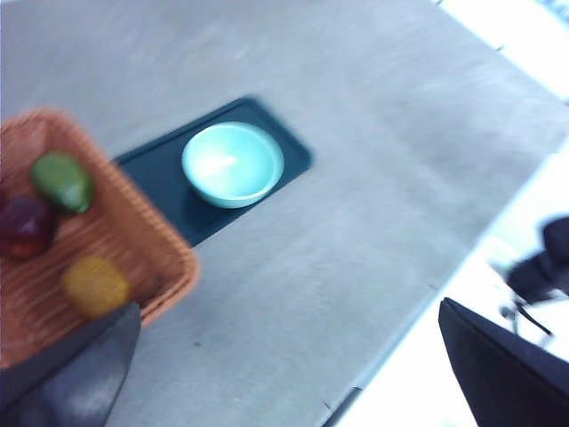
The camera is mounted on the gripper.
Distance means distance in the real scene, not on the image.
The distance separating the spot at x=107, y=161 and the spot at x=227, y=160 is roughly 163 millimeters.
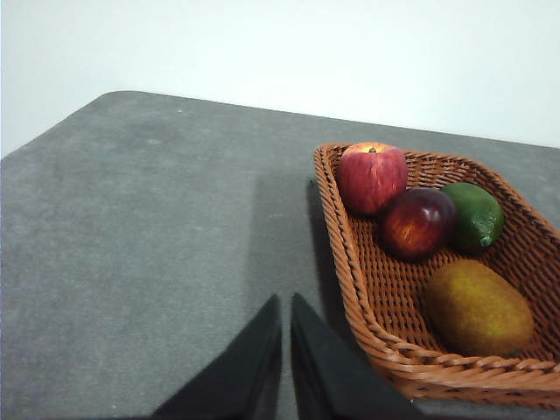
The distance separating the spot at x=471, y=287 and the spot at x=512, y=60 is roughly 571 millimeters.
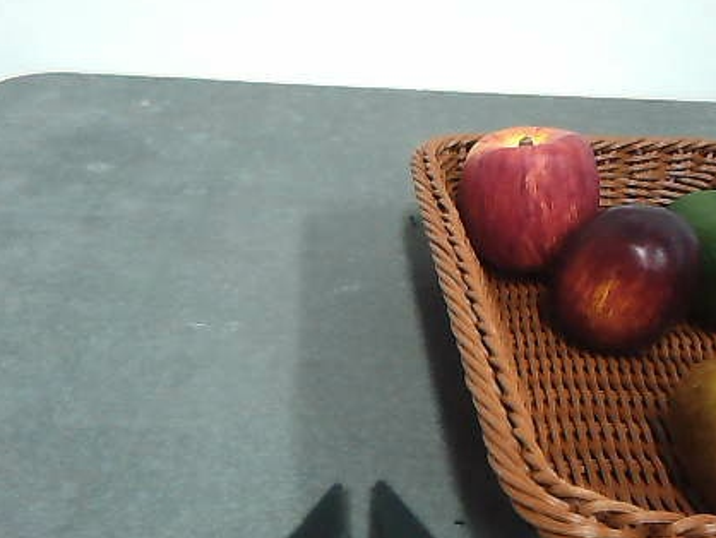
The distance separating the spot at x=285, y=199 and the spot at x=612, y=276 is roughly 236 millimeters.
